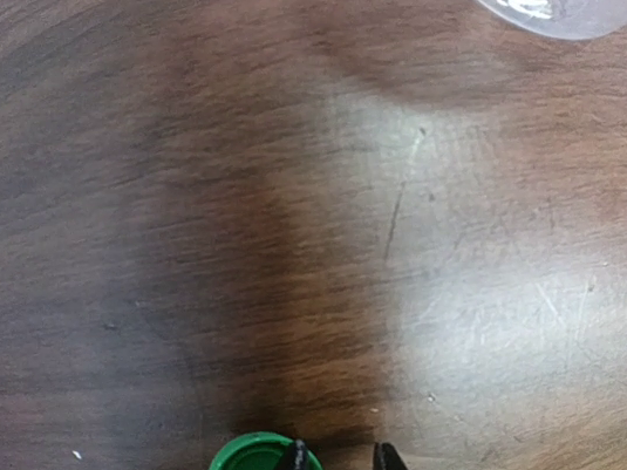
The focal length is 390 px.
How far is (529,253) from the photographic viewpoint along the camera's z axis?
3.71 inches

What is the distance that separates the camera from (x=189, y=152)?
0.307 feet

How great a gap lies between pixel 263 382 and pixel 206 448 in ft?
0.095

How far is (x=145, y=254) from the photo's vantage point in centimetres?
9.6

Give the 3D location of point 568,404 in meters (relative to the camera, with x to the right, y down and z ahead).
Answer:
(0.080, 0.053, 0.098)

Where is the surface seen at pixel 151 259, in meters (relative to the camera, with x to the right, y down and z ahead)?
(-0.042, 0.006, 0.096)

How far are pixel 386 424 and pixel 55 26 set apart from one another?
15.1 centimetres

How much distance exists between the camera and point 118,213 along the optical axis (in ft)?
0.312

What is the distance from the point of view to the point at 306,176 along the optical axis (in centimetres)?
9.4

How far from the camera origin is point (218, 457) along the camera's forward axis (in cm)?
8.5

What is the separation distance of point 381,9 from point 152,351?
0.108 meters

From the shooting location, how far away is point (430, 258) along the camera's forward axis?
9.5cm

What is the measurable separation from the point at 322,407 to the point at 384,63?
0.090m

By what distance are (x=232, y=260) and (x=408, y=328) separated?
4.7 cm

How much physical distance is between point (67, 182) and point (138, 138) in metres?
0.025

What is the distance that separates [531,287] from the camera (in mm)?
95

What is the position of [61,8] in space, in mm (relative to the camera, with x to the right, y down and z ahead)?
(-76, -69, 90)

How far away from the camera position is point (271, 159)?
94 mm
